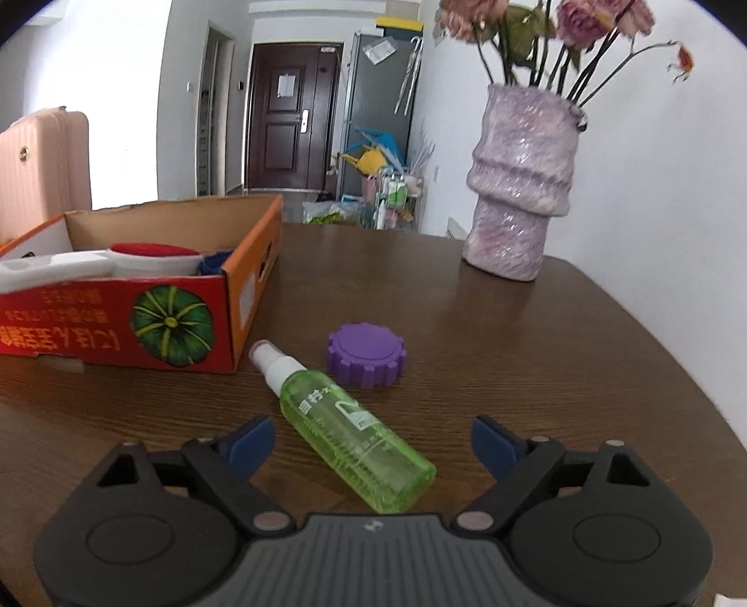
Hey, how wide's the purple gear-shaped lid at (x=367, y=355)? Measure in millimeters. 51mm
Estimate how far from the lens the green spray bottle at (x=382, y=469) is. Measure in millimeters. 137mm
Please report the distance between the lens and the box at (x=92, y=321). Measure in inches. 6.8in
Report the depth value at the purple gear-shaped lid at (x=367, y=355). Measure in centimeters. 22.2cm
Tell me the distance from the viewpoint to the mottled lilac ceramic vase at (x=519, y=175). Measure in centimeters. 33.9cm
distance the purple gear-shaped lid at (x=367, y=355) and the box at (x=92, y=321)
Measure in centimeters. 18.9cm
